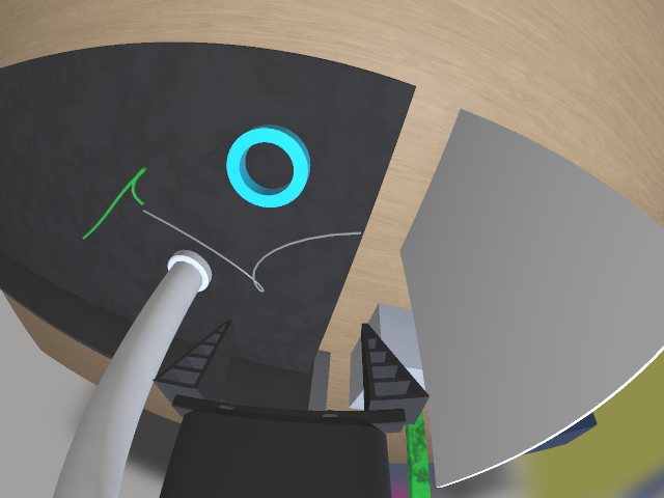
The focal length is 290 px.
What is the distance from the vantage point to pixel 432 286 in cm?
90.0

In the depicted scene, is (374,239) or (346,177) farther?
(374,239)

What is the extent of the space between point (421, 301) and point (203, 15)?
1.368m

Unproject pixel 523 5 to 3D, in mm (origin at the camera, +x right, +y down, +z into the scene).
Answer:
(743, -945, 633)

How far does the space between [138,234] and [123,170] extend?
134mm

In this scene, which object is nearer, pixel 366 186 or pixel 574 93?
pixel 366 186

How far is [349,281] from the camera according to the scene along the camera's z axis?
1.456 m

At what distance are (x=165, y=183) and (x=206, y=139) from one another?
11.3 centimetres

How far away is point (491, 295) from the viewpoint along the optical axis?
0.581 m

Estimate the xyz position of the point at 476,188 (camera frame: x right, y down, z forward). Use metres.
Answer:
(0.422, -0.177, 0.746)

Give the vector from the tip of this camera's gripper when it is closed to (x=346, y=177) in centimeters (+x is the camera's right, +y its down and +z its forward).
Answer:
(3.6, -13.5, 26.0)

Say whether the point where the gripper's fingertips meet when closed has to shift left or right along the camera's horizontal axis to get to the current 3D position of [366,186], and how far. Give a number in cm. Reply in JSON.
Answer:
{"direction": "right", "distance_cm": 6.6}

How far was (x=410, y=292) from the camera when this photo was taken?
1.074 m

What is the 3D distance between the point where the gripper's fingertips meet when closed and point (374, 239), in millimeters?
1195

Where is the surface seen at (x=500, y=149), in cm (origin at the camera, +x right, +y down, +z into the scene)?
(45.4, -26.7, 64.3)

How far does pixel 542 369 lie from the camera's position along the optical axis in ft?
1.201

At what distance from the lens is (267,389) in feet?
2.030

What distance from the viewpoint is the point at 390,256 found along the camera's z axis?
135.1 centimetres

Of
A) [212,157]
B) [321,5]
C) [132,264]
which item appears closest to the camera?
[212,157]

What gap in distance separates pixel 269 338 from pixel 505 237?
589mm

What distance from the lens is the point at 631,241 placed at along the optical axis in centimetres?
24.5

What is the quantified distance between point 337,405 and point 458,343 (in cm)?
205.8

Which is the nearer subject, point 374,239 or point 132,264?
point 132,264

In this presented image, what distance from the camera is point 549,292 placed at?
0.405 metres

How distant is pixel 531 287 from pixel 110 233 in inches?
33.76

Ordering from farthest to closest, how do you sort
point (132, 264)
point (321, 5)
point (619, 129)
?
1. point (619, 129)
2. point (321, 5)
3. point (132, 264)
